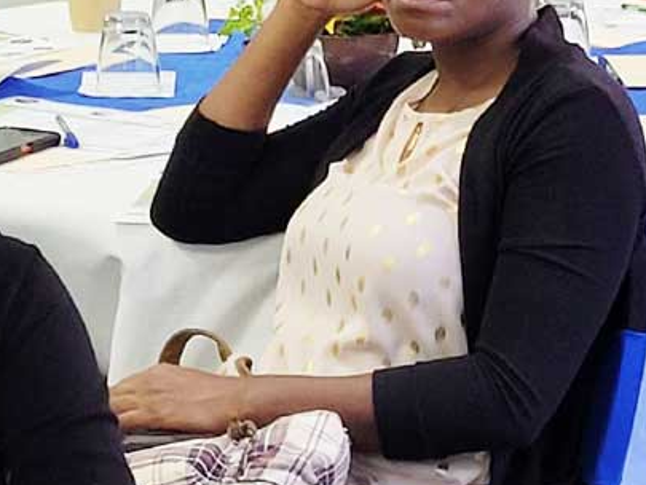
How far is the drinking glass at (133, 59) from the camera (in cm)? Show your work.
Endpoints: (129, 10), (129, 98)
True size ≈ 13.7 cm
Apparent size = 98 - 10 = 88 px
Focal length ≈ 2060 px
Depth = focal length · true size / apparent size = 2060 · 13.7 / 88 = 320.7 cm
